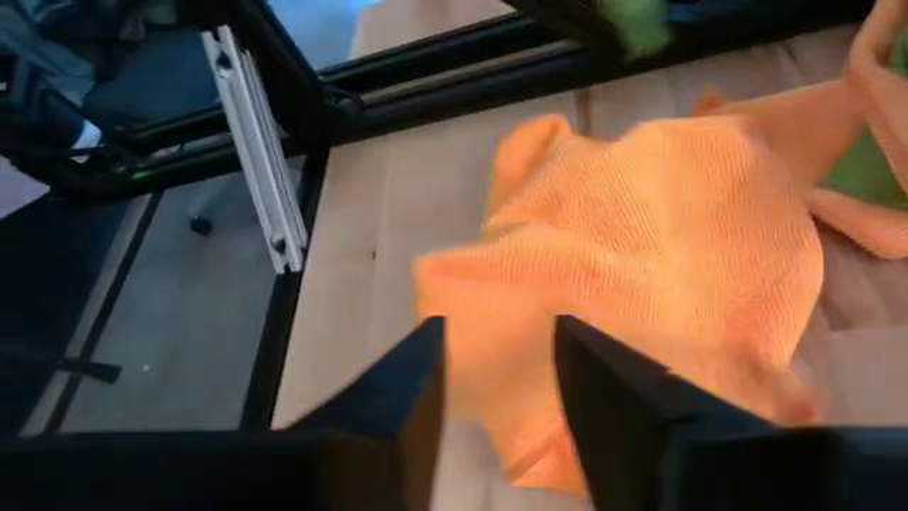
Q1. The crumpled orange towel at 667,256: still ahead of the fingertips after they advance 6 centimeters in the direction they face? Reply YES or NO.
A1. YES

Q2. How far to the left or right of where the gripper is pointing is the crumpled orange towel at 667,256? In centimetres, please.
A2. right: 7.3

